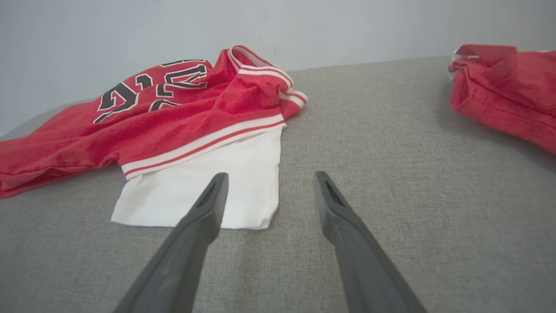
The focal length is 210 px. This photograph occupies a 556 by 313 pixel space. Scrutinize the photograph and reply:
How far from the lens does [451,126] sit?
19.0 cm

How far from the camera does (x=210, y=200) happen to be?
0.087m

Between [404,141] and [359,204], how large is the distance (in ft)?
0.260

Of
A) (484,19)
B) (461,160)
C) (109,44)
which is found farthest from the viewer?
(109,44)

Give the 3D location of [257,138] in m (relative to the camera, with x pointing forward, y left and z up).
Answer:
(0.208, 0.019, 0.018)

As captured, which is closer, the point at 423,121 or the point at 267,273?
the point at 267,273

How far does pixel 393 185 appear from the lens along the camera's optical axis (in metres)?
0.156

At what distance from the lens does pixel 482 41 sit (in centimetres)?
41.6

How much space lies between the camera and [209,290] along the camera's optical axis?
0.125 meters

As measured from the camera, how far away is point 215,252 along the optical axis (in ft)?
0.457

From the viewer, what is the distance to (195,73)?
0.841 feet

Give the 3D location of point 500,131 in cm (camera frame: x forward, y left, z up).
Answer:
(17.7, -19.4, 2.1)

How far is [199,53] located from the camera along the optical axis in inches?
20.58

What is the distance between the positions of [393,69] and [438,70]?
0.175 feet

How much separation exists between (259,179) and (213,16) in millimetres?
453

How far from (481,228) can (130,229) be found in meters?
0.240

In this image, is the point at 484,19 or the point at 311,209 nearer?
the point at 311,209

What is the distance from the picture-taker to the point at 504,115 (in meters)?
0.155

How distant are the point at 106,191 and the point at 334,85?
27.3 centimetres

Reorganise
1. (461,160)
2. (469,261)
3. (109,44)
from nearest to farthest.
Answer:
(469,261) → (461,160) → (109,44)

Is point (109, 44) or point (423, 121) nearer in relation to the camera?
point (423, 121)

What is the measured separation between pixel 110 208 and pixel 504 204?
0.293 meters

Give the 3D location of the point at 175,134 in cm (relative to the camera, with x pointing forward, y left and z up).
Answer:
(20.2, 9.6, 2.0)
